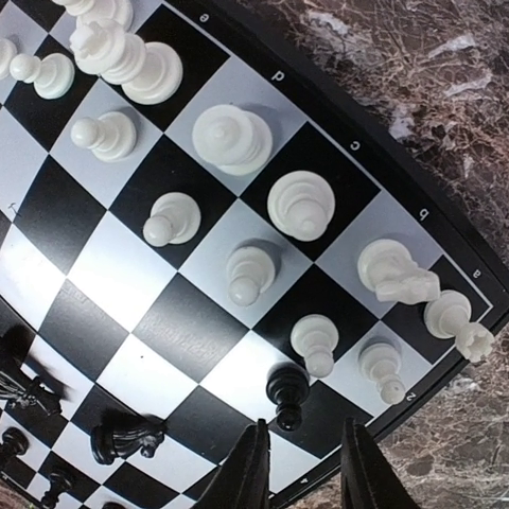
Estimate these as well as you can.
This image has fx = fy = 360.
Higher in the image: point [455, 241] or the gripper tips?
In the image, point [455, 241] appears higher than the gripper tips.

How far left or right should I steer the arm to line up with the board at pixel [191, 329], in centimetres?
Best guess: 3.9 centimetres to the left.

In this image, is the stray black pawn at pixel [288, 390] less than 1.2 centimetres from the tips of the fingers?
no

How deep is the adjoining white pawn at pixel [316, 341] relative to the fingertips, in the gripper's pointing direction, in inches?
1.2 inches ahead.

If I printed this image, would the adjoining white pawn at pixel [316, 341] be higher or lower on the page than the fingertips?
The adjoining white pawn at pixel [316, 341] is higher in the image.

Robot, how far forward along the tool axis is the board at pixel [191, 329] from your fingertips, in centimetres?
The board at pixel [191, 329]: 3.5 centimetres.

